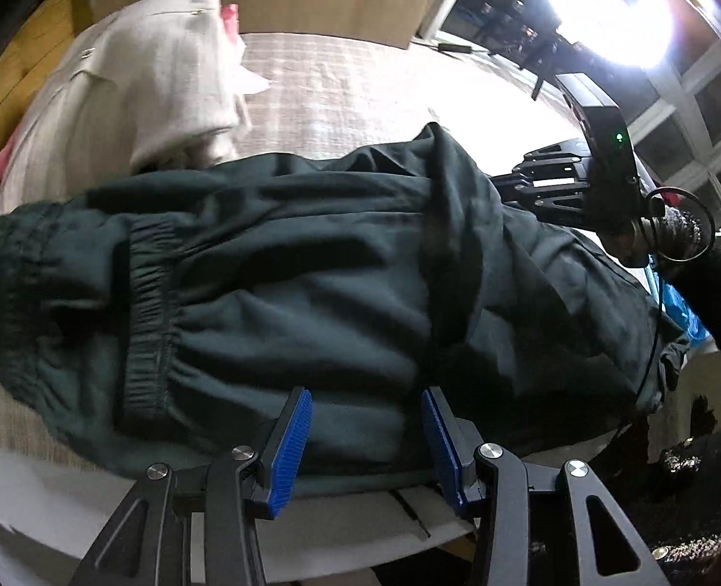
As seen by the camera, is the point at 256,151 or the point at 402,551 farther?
the point at 256,151

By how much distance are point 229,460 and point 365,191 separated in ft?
0.522

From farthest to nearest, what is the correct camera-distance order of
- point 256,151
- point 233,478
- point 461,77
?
point 461,77, point 256,151, point 233,478

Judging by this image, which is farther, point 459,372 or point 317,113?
point 317,113

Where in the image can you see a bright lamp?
(610, 19)

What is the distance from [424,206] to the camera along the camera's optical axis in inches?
7.46

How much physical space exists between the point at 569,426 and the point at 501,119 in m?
0.394

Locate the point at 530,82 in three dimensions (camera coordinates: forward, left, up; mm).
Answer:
(500, -396, 515)

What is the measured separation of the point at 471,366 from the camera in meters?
0.164

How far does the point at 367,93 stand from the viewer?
281 mm

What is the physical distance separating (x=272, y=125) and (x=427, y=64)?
300mm

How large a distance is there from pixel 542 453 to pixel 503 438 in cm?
6.1

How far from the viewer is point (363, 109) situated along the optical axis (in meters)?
0.267

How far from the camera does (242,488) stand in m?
0.059

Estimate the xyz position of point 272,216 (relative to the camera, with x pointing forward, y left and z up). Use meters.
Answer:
(0.156, 0.048, 0.042)

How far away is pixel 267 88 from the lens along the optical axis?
0.814 feet

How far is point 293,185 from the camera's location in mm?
161

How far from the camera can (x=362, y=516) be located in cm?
14.2
